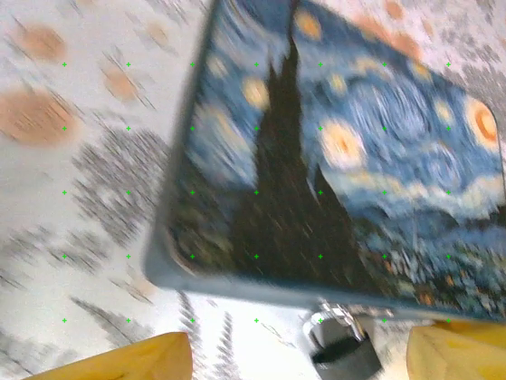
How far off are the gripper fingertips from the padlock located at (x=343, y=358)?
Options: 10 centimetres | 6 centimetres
10 centimetres
